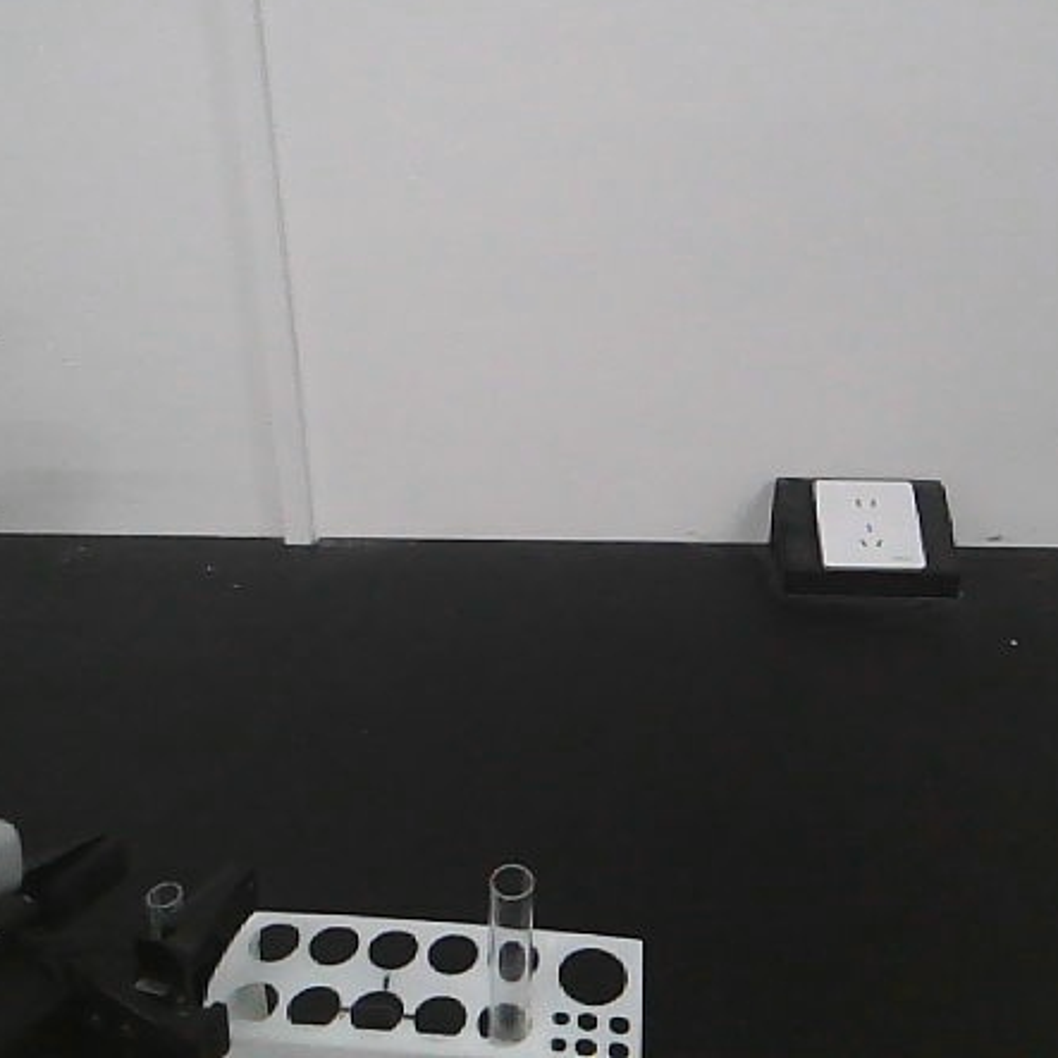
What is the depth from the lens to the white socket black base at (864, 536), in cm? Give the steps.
Real span ~ 10.4 cm
Edges: (864, 478), (864, 595)
Apparent span = 595 - 478 = 117 px
Focal length ~ 1180 px
Depth = focal length * real span / apparent span = 1180 * 10.4 / 117 = 104.9 cm
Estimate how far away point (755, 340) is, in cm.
99.7
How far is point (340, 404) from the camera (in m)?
1.038
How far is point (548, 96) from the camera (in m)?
0.922
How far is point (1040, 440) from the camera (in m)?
1.042
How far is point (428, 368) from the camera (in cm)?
102.2
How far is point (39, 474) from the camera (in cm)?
109.1
